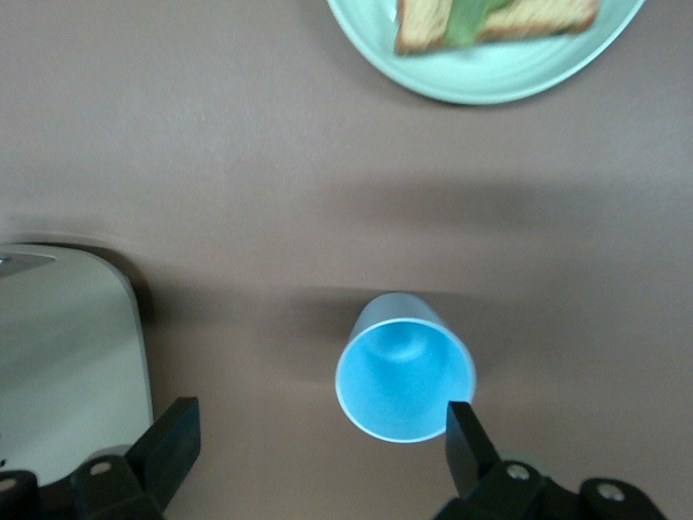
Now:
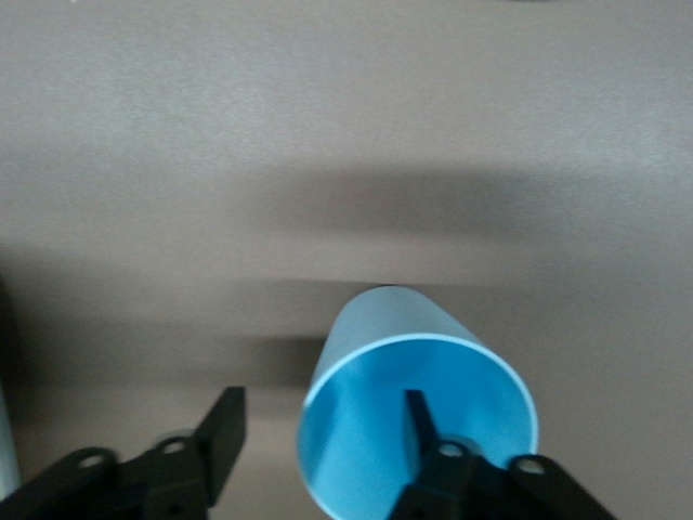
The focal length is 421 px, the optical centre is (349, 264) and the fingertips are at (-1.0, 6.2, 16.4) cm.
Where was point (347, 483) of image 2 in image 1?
[364, 408]
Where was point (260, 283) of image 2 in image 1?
[310, 289]
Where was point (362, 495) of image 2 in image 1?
[374, 418]
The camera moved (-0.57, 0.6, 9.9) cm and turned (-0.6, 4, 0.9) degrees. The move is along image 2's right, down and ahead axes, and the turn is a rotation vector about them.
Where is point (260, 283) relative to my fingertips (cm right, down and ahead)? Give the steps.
In image 1: (310, 289)
Lens distortion: small
With the camera's turn undone = (310, 289) rotated by (0.6, -4, -0.9) degrees = (281, 286)
Parallax in x = 281 - 260 = 21 px
Pixels from centre = 281 - 349 = -68 px
Depth = (focal length · move right - pixels from centre · move ahead) / parallax = (421 · (-0.57) - (-68) · 9.9) / 21 = (-239.97 - (-673.2)) / 21 = 433.23 / 21 = 20.6 cm
Right of the camera = (x - centre x) · depth / focal length = (260 - 349) · 20.6 / 421 = -4.4 cm
Down from the camera = (y - centre y) · depth / focal length = (283 - 264) · 20.6 / 421 = 0.9 cm
From the fingertips = (right, down, depth) - fingertips = (-4.4, 0.9, 20.6) - (-1.0, 6.2, 16.4) = (-3.4, -5.3, 4.2) cm
Between the fingers? no
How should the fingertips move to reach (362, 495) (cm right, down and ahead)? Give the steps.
In image 1: (374, 418)
Lens distortion: small
With the camera's turn undone = (374, 418) rotated by (0.6, -4, -0.9) degrees = (347, 413)
Parallax in y = 413 - 495 = -82 px
Pixels from centre = 413 - 264 = 149 px
Depth = (focal length · move down - pixels from centre · move ahead) / parallax = (421 · 0.6 - 149 · 9.9) / (-82) = (252.6 - 1475.1) / (-82) = -1222.5 / (-82) = 14.9 cm
Right of the camera = (x - centre x) · depth / focal length = (362 - 349) · 14.9 / 421 = 0.5 cm
Down from the camera = (y - centre y) · depth / focal length = (495 - 264) · 14.9 / 421 = 8.2 cm
From the fingertips = (right, down, depth) - fingertips = (0.5, 8.2, 14.9) - (-1.0, 6.2, 16.4) = (1.5, 2.0, -1.5) cm
Between the fingers? no
